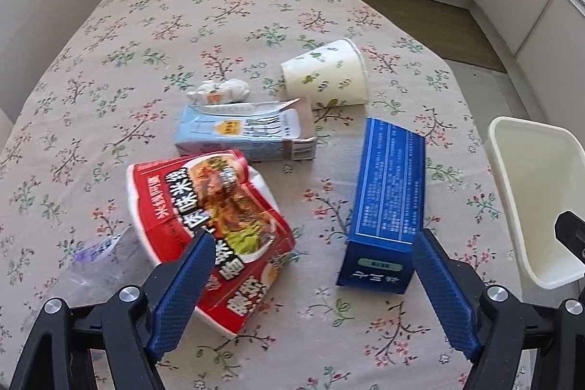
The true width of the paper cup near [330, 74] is 81 millimeters.
